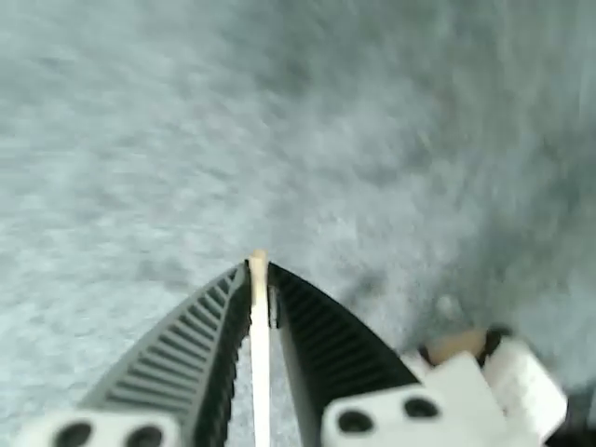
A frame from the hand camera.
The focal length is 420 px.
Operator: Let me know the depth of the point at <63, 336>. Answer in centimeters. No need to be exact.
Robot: 21 cm
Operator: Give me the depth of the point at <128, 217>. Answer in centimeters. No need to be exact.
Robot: 17 cm
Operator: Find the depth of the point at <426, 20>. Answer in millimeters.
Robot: 144 mm
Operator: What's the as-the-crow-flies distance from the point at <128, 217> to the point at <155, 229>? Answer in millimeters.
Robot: 11 mm
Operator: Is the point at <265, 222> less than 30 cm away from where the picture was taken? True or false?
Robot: True
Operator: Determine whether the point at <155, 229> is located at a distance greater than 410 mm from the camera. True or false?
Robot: False
